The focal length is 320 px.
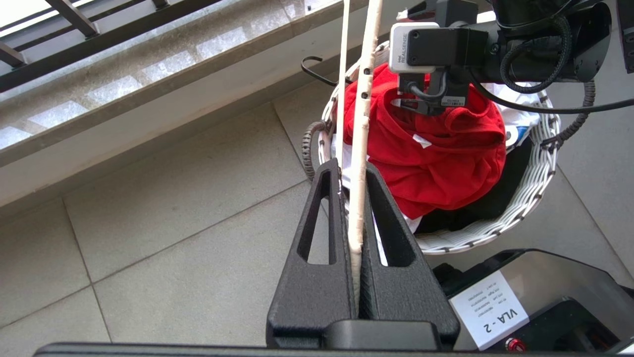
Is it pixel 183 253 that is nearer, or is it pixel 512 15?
pixel 512 15

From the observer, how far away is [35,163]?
0.67m

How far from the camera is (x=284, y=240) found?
2.736 ft

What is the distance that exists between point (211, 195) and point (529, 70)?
742 millimetres

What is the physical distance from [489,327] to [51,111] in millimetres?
874

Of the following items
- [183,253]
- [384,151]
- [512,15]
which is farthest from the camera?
[183,253]

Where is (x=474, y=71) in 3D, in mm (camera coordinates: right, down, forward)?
(160, -111, 329)

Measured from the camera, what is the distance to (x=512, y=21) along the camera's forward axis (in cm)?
29.2

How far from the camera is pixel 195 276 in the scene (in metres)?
0.81

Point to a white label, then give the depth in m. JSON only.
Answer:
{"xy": [490, 307], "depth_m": 0.547}

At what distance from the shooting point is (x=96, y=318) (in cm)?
78.4

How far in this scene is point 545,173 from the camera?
497mm

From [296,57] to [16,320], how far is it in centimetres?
93.1

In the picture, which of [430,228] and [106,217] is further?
[106,217]

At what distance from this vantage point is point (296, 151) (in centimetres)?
87.3

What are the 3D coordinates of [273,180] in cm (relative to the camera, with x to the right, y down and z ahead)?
(-11.9, 0.0, 86.8)

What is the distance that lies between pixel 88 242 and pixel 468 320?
2.902 ft

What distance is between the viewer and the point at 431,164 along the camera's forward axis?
1.541ft
